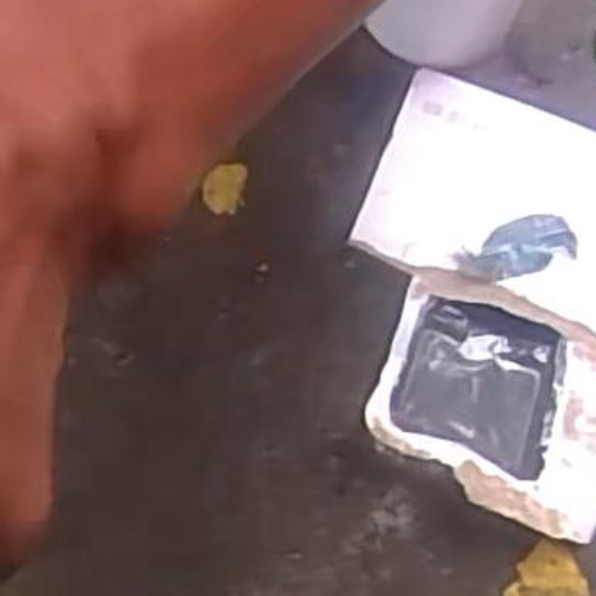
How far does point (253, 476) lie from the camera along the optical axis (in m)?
0.337

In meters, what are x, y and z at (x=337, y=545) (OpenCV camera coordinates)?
(0.011, 0.075, 0.333)

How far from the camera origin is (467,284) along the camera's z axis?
1.204 feet

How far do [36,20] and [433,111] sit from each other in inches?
9.59

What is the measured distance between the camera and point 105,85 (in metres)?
0.187

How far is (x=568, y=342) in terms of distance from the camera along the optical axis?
1.203ft

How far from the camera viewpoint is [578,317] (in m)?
0.370

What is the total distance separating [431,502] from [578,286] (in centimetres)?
9.2

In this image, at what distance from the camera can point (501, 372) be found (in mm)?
361

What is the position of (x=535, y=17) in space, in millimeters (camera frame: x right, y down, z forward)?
(90, -108, 432)

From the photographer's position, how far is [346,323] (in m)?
0.365

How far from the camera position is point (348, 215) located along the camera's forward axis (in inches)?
15.01

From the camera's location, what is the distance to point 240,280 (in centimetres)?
36.4

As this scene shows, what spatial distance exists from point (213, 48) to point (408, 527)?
18.3cm

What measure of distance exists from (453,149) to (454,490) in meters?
0.128

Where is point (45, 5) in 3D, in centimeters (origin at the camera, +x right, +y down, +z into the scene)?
(-4.4, -5.1, 18.5)
